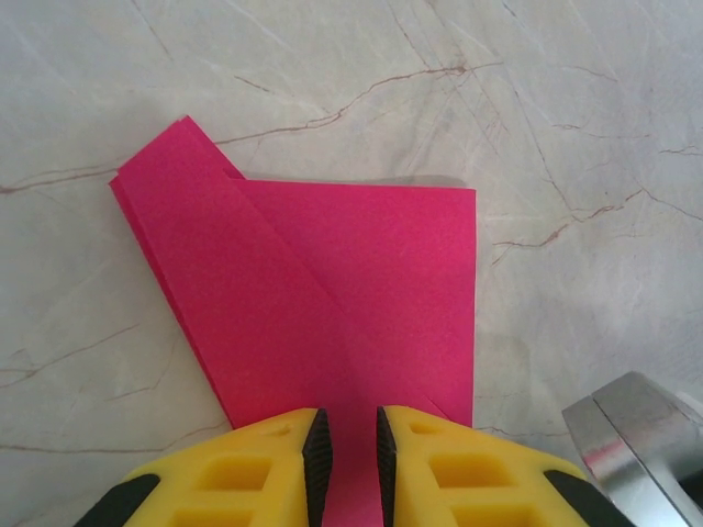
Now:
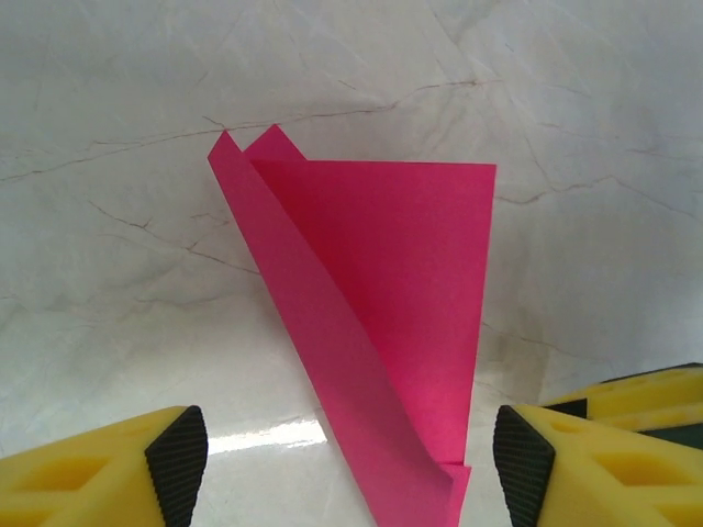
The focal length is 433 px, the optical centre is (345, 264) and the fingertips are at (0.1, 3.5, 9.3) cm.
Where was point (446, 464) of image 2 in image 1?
out of view
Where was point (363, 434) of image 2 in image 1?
out of view
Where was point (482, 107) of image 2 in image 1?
[477, 106]
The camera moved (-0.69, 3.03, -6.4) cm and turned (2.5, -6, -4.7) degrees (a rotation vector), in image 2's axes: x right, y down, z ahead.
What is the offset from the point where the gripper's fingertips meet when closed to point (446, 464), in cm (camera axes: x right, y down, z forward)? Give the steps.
Match in image 1: out of view, so can't triangulate
Depth by eye ≈ 16.6 cm
Right of the camera = (x - centre x) × depth / focal length = (446 - 345) × 16.6 / 433 = 3.9 cm
Down from the camera = (y - centre y) × depth / focal length = (464 - 264) × 16.6 / 433 = 7.7 cm
Offset = (right, down, depth) - fingertips = (3.9, 7.7, 16.6) - (0.1, 3.5, 9.3) = (3.8, 4.2, 7.3) cm
Between the fingers? no
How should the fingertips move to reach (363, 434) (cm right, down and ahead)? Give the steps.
Match in image 1: out of view, so can't triangulate
Depth by eye ≈ 15.4 cm
Right of the camera = (x - centre x) × depth / focal length = (363 - 345) × 15.4 / 433 = 0.6 cm
Down from the camera = (y - centre y) × depth / focal length = (434 - 264) × 15.4 / 433 = 6.0 cm
Offset = (right, down, depth) - fingertips = (0.6, 6.0, 15.4) - (0.1, 3.5, 9.3) = (0.5, 2.5, 6.1) cm
Between the fingers? no
